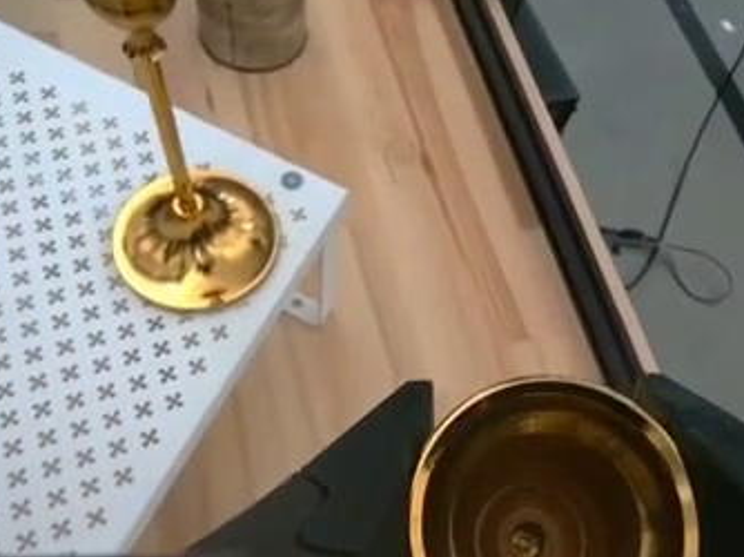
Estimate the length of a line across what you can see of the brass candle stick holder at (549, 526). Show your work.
Physical span ≈ 3.2 cm
Edge pixels: (413, 531), (698, 531)
Span in the image = 698 - 413 = 285 px
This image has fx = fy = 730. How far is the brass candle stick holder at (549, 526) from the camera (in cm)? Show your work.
Distance = focal length × physical span / span in the image = 730 × 3.2 / 285 = 8.2 cm
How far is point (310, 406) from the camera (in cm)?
42.6
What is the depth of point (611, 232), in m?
1.581
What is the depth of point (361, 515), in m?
0.066
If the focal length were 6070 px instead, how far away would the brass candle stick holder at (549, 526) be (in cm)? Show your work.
Distance = focal length × physical span / span in the image = 6070 × 3.2 / 285 = 68.2 cm
